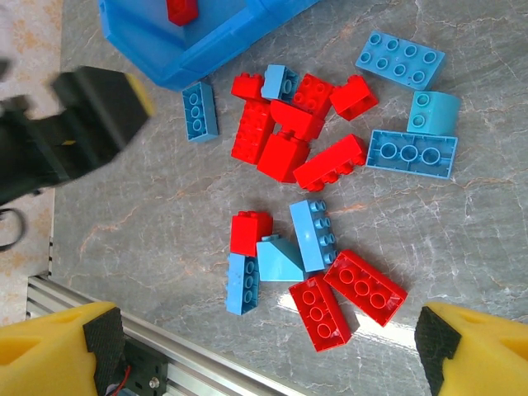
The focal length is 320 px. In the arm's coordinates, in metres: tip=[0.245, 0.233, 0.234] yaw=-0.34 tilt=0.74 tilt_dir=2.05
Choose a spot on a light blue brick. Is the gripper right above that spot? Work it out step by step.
Light blue brick: at (316, 238)
Where the gripper would land: (408, 240)
Error right in the image ≈ -0.072 m
Error up in the image ≈ 0.001 m
Image right, in the arm's axes = (cos(yaw), sin(yaw)) = (cos(-0.34), sin(-0.34)) = (0.943, -0.333)
Image up, in the arm's axes = (-sin(yaw), cos(yaw)) = (0.333, 0.943)
Move = error right × image right + error up × image up = -0.072 × (0.943, -0.333) + 0.001 × (0.333, 0.943) = (-0.068, 0.025) m
Target = tip + move = (0.245, 0.233) + (-0.068, 0.025) = (0.177, 0.258) m
Distance to move = √((-0.068)² + 0.025²) = 0.072 m
Lined up (within 0.02 m)? 0.072 ≥ 0.02, so no
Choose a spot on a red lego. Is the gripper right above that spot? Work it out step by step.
Red lego: at (351, 275)
Where the gripper would land: (408, 240)
Error right in the image ≈ -0.047 m
Error up in the image ≈ -0.032 m
Image right, in the arm's axes = (cos(yaw), sin(yaw)) = (cos(-0.34), sin(-0.34)) = (0.943, -0.333)
Image up, in the arm's axes = (-sin(yaw), cos(yaw)) = (0.333, 0.943)
Move = error right × image right + error up × image up = -0.047 × (0.943, -0.333) + (-0.032) × (0.333, 0.943) = (-0.055, -0.015) m
Target = tip + move = (0.245, 0.233) + (-0.055, -0.015) = (0.190, 0.218) m
Distance to move = √((-0.055)² + (-0.015)²) = 0.057 m
Lined up (within 0.02 m)? 0.057 ≥ 0.02, so no
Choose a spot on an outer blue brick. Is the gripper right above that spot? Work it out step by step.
Outer blue brick: at (413, 65)
Where the gripper would land: (408, 240)
Error right in the image ≈ 0.009 m
Error up in the image ≈ 0.143 m
Image right, in the arm's axes = (cos(yaw), sin(yaw)) = (cos(-0.34), sin(-0.34)) = (0.943, -0.333)
Image up, in the arm's axes = (-sin(yaw), cos(yaw)) = (0.333, 0.943)
Move = error right × image right + error up × image up = 0.009 × (0.943, -0.333) + 0.143 × (0.333, 0.943) = (0.056, 0.132) m
Target = tip + move = (0.245, 0.233) + (0.056, 0.132) = (0.301, 0.365) m
Distance to move = √(0.056² + 0.132²) = 0.143 m
Lined up (within 0.02 m)? 0.143 ≥ 0.02, so no
